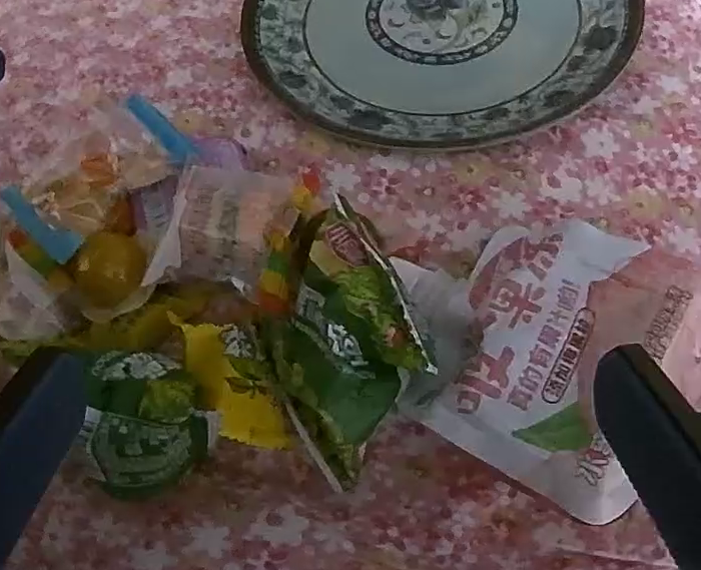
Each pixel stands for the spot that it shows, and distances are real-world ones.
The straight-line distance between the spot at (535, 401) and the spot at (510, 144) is 4.0 inches.
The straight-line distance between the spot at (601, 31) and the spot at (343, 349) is 6.8 inches.
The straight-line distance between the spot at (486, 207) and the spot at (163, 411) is 4.9 inches.
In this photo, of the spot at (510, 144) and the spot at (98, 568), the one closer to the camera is the spot at (98, 568).
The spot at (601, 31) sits 8.8 inches from the camera.
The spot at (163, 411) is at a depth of 5.5 inches.
